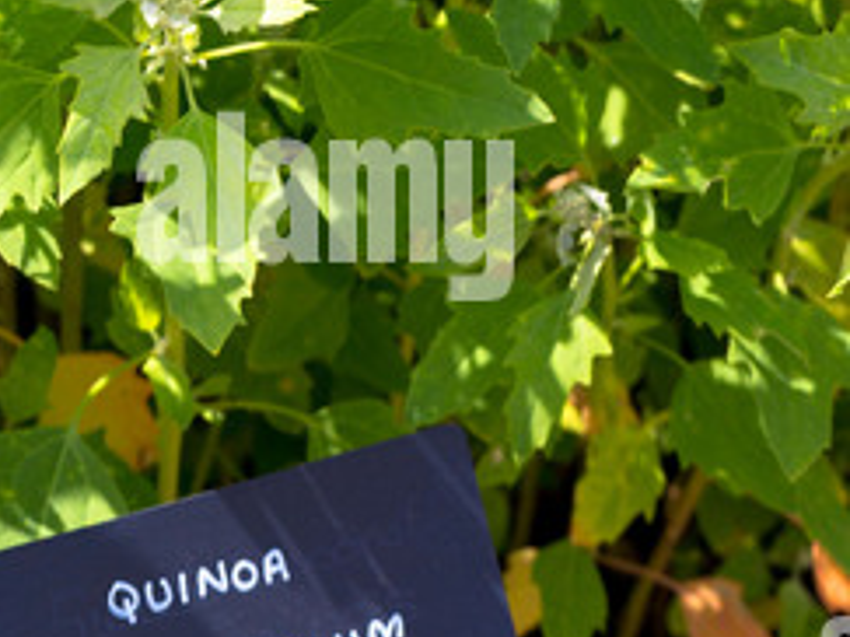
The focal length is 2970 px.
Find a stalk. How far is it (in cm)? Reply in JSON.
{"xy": [169, 323], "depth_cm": 87.5}
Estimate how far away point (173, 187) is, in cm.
80.9
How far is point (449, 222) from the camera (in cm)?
90.8
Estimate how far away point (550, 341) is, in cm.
90.2
